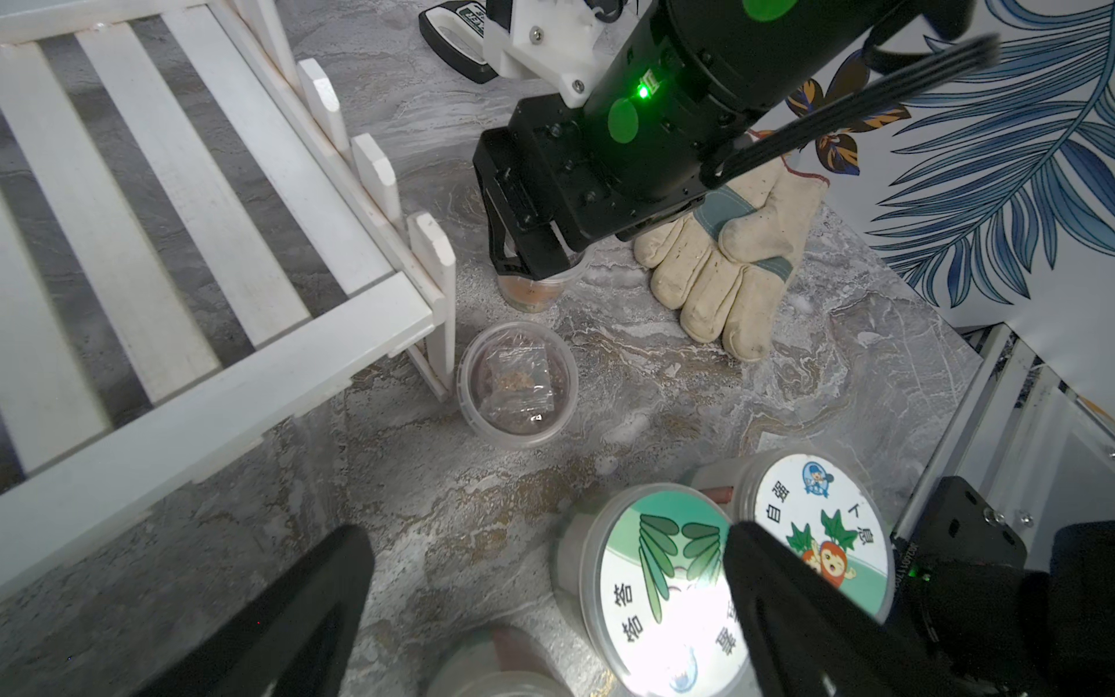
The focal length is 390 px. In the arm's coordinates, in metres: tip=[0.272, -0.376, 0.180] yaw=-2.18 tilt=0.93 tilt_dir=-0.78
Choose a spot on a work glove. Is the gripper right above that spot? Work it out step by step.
Work glove: pixel (722, 257)
Spot straight below the gripper: (491, 535)
Gap right in the image ≈ 0.194 m
Gap up in the image ≈ 0.209 m
Image right, in the arm's axes = (cos(yaw), sin(yaw)) = (cos(-2.18), sin(-2.18)) = (-0.572, -0.820)
Image up, in the arm's axes = (-sin(yaw), cos(yaw)) = (0.820, -0.572)
Move = gap right × image right + gap up × image up = 0.194 × (-0.572, -0.820) + 0.209 × (0.820, -0.572) = (0.060, -0.279) m
Target = tip + move = (0.272, -0.376) + (0.060, -0.279) = (0.332, -0.655) m
Length of the move = √(0.060² + (-0.279)²) = 0.285 m
Lined up (within 0.02 m)? 0.285 ≥ 0.02, so no
